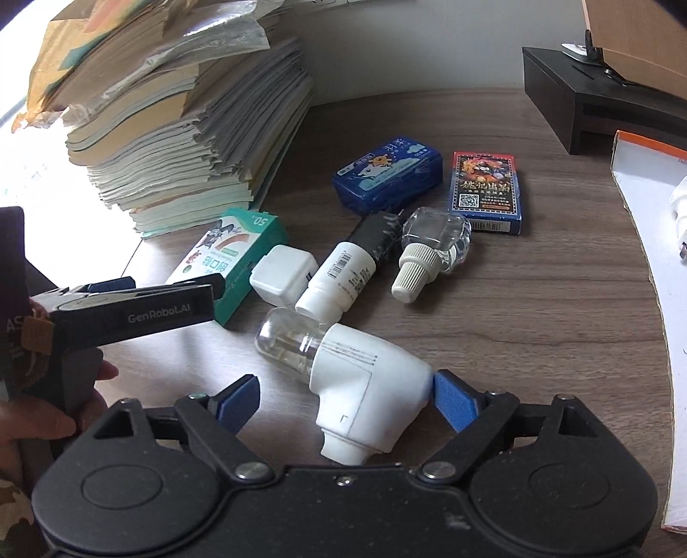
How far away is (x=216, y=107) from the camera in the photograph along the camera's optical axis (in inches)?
9.43

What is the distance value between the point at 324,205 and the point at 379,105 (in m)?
0.236

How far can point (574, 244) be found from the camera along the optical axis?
0.204 m

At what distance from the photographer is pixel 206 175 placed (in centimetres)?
27.4

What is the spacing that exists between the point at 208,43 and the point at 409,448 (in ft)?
1.011

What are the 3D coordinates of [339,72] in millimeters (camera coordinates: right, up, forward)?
(-10, 372, 426)

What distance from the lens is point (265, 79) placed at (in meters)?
0.314

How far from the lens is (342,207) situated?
295 mm

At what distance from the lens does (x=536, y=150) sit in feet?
0.899

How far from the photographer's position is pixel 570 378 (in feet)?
0.514

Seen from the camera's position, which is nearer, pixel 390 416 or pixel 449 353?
pixel 390 416

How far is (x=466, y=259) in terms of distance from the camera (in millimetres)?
225

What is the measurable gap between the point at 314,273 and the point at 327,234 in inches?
2.43

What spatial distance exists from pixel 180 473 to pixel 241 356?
189mm

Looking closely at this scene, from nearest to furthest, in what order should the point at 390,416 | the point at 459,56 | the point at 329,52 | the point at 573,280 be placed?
the point at 390,416 → the point at 573,280 → the point at 459,56 → the point at 329,52

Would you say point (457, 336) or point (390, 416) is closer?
point (390, 416)

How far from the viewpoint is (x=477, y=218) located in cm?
22.4

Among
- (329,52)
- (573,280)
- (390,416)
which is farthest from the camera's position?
(329,52)

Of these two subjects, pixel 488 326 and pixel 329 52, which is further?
pixel 329 52

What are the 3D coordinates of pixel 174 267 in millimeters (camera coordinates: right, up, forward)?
(-192, 38, 323)

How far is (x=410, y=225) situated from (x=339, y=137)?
9.18 inches

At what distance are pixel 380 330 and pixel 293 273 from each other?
0.237 ft

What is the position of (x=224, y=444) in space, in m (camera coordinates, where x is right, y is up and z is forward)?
(-0.028, -0.033, 0.065)
